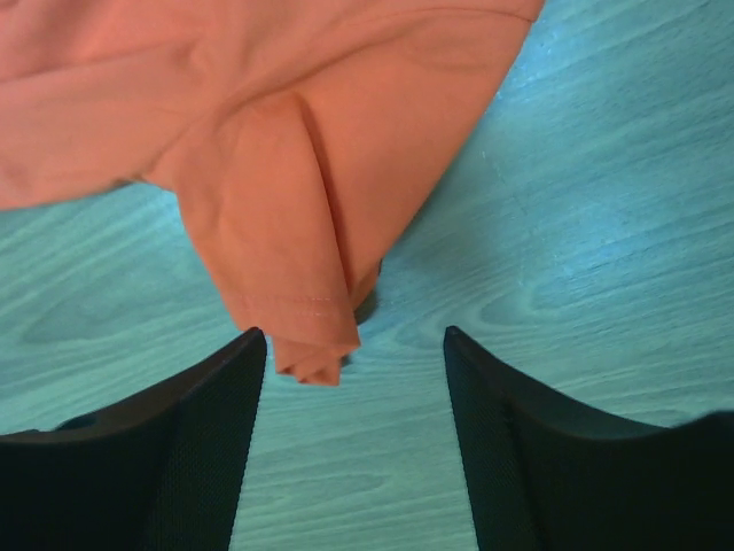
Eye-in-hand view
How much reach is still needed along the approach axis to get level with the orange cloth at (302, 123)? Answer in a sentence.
The orange cloth lies ahead of the gripper tips, along the gripper axis, by 8.7 cm.
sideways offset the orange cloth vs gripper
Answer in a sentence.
Measured left/right from the fingertips, the orange cloth sits 2.1 cm to the left.
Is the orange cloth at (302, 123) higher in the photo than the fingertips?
Yes.
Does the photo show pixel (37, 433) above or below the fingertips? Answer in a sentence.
In the photo, pixel (37, 433) is below the fingertips.
